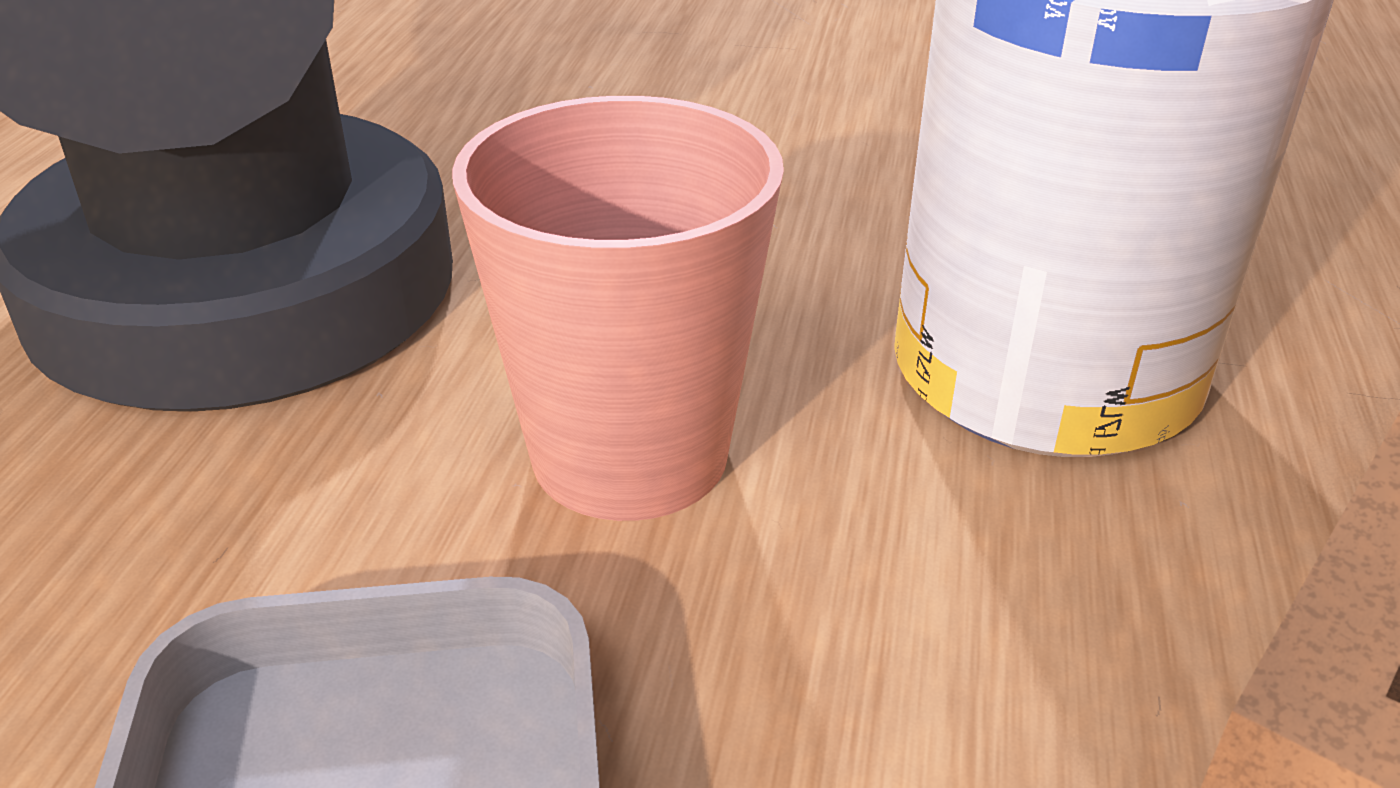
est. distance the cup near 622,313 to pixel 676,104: 6.9 centimeters
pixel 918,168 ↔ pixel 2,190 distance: 32.9 centimeters
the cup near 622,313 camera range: 26.0 centimeters
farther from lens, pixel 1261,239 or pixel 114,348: Pixel 1261,239
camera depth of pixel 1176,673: 27.0 centimeters
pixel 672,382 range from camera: 27.7 centimeters
